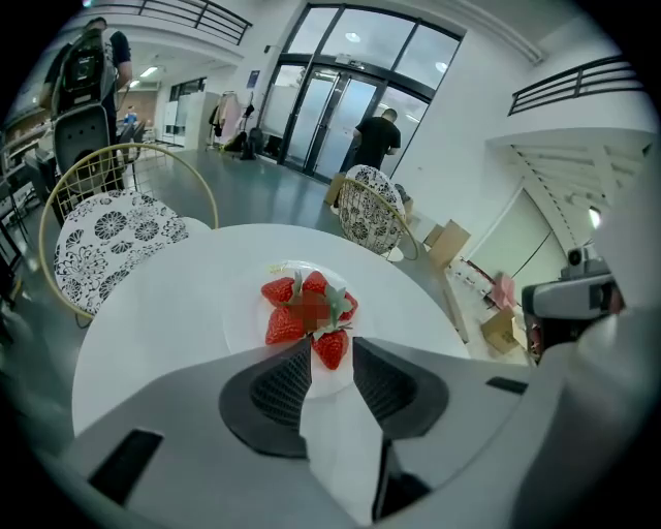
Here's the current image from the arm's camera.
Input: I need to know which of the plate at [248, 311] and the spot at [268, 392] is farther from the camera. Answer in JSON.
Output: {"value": "plate at [248, 311]"}
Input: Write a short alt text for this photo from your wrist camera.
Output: A robot gripper reaches toward a plate of fruit on a round white table in a bright, high-ceilinged room.
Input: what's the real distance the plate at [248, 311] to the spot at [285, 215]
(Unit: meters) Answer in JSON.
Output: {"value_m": 1.977}
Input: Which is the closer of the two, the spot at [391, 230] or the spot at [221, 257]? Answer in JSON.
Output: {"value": "spot at [221, 257]"}
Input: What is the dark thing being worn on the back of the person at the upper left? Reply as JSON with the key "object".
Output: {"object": "backpack"}
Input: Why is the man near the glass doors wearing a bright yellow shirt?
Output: The man near the glass doors is actually wearing a black shirt, not a yellow one.
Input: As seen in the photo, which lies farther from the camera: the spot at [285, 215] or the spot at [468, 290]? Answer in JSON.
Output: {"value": "spot at [468, 290]"}
